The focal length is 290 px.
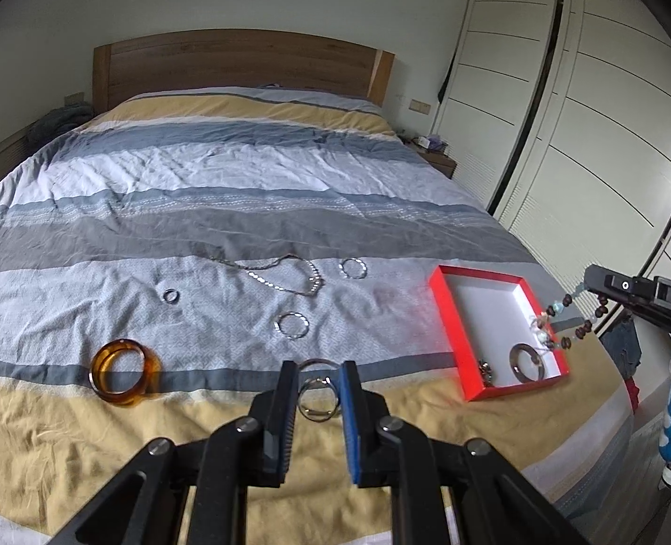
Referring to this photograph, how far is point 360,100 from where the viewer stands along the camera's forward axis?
4.812ft

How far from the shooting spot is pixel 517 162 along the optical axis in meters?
1.301

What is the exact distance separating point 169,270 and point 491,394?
448mm

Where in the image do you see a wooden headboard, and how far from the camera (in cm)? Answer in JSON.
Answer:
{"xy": [239, 61], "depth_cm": 126.1}

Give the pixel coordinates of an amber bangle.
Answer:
[125, 370]

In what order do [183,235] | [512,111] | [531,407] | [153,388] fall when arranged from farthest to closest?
[512,111] > [183,235] > [531,407] > [153,388]

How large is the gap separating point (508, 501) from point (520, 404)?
1.153 ft

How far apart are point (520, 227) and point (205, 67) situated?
6.402 feet

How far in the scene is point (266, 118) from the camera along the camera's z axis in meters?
1.120

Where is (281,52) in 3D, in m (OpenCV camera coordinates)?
(-0.288, -1.284, 1.298)

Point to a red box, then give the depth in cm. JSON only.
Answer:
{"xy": [448, 325], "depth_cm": 37.0}

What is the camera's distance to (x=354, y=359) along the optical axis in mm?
319

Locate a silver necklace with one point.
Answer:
(277, 278)

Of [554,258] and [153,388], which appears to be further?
[554,258]

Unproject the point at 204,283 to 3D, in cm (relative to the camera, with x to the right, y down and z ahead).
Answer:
(-17.0, 1.2, 34.9)

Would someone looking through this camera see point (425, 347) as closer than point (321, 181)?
Yes

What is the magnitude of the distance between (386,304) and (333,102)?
4.441 feet

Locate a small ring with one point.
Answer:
[172,296]

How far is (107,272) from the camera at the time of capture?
12.21 inches

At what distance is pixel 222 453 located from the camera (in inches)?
2.25

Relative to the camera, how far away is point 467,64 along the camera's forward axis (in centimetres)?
146.3

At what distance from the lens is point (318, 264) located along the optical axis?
42.6cm

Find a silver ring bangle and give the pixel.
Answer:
[319,395]
